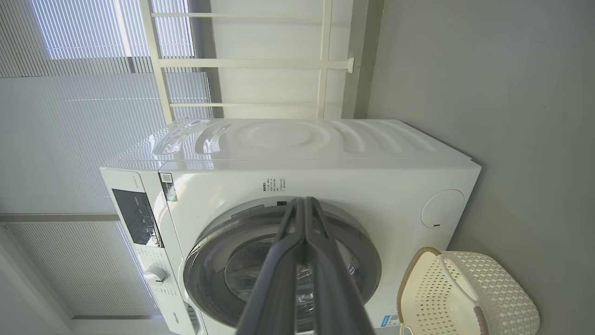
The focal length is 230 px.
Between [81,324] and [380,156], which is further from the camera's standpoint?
[81,324]

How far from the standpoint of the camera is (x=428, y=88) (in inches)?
24.72

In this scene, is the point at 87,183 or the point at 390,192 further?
the point at 87,183

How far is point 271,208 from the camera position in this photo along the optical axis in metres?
0.426

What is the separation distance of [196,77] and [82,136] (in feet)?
2.055

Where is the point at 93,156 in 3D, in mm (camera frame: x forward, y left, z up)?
(1060, 967, 36)

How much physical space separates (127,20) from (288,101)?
67.9 cm

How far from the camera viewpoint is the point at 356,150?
497 millimetres

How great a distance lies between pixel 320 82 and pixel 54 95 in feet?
3.752

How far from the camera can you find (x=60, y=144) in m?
1.027

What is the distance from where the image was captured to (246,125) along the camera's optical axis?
0.620m

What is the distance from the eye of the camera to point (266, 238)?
0.487 m

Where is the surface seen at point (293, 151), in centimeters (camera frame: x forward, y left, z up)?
(49.3, 0.6, 2.8)

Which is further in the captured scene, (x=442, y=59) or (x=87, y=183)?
(x=87, y=183)

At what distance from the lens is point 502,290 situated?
14.69 inches

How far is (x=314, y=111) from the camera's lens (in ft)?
3.263

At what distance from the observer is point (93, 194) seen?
45.45 inches

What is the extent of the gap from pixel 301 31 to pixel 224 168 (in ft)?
2.286

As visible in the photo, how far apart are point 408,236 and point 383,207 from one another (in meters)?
0.118

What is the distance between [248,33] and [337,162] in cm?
68.9

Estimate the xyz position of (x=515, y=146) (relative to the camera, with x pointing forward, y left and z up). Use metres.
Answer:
(0.401, -0.397, 0.031)

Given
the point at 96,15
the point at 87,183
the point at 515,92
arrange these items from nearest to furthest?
the point at 515,92
the point at 96,15
the point at 87,183

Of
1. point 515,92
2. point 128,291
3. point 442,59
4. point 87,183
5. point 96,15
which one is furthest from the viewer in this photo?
point 128,291
